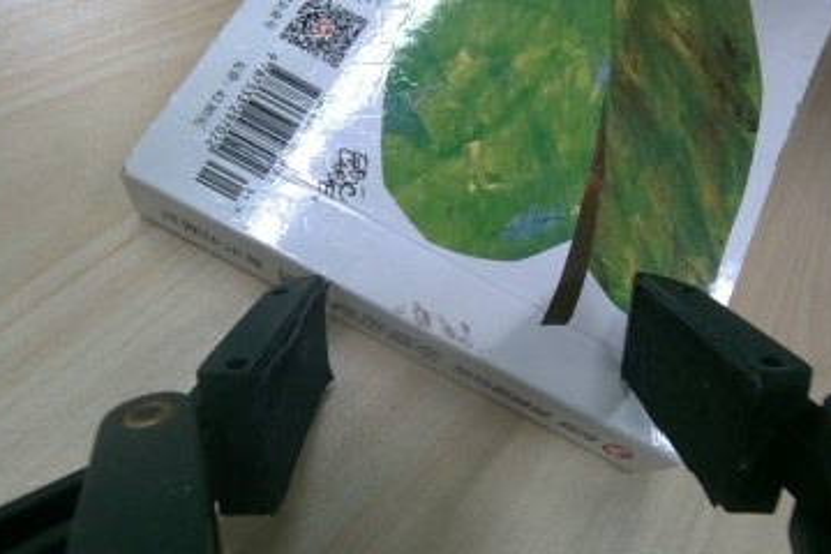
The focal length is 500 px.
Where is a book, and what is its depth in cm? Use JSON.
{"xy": [478, 155], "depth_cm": 11.6}
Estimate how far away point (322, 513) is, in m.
0.094
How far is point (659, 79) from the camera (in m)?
0.130
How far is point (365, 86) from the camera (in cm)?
11.6
